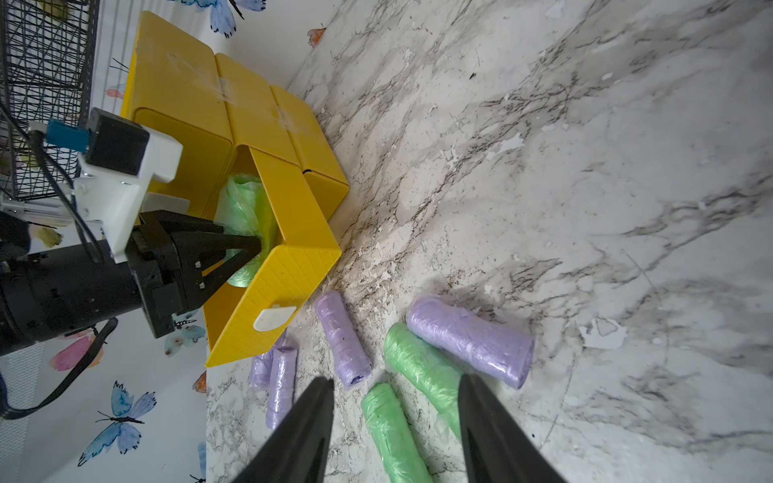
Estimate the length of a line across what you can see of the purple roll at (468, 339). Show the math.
True size ≈ 3.3 cm
Opposite edges: (461, 358), (478, 317)
Apparent size = √((478 - 461)² + (358 - 317)²) = 44 px
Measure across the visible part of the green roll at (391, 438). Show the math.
True size ≈ 3.5 cm
Opposite edges: (376, 445), (410, 431)
Apparent size = √((410 - 376)² + (445 - 431)²) = 37 px
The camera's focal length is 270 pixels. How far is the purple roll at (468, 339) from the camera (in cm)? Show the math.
Depth = focal length · true size / apparent size = 270 · 3.3 / 44 = 20.2 cm
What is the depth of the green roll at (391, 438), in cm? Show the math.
Depth = focal length · true size / apparent size = 270 · 3.5 / 37 = 25.5 cm
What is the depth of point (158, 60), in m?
0.265
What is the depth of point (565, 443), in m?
0.189
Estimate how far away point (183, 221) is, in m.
0.225
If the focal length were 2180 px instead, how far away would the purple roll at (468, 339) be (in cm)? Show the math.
Depth = focal length · true size / apparent size = 2180 · 3.3 / 44 = 163.5 cm
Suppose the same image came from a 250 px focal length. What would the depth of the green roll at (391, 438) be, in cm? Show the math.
Depth = focal length · true size / apparent size = 250 · 3.5 / 37 = 23.6 cm
